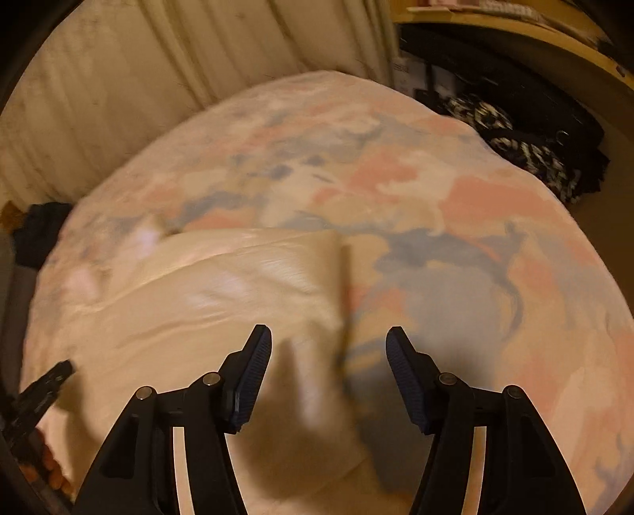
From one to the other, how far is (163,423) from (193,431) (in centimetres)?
1.9

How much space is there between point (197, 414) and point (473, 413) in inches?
3.21

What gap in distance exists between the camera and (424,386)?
0.069 meters

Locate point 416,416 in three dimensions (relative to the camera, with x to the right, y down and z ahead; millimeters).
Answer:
(32, 53, 66)

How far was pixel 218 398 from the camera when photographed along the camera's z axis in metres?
0.066

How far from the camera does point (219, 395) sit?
0.222 feet

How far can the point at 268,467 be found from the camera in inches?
3.70

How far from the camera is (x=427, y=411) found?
0.198 feet

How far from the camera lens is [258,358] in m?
0.093

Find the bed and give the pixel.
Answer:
(496, 222)

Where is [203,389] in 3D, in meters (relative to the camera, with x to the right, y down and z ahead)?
(-0.039, 0.043, 0.066)

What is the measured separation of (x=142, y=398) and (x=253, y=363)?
0.153ft

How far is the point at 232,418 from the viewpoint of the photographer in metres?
0.061

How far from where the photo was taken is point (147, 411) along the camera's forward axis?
5.1 cm
